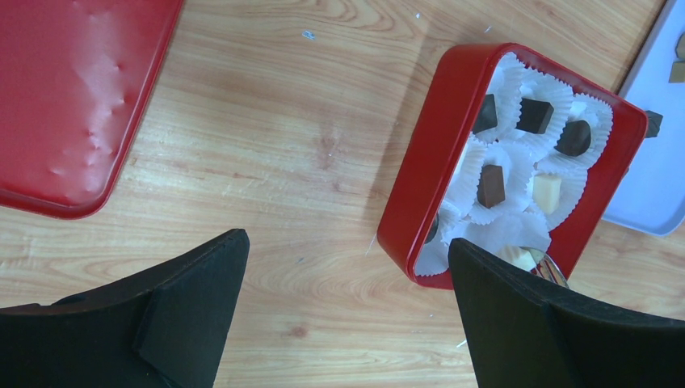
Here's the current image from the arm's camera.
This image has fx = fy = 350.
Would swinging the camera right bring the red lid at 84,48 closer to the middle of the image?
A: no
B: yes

A: no

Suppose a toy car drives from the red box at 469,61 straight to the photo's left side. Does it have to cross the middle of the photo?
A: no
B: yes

B: yes

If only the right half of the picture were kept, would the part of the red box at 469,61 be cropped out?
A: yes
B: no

B: no

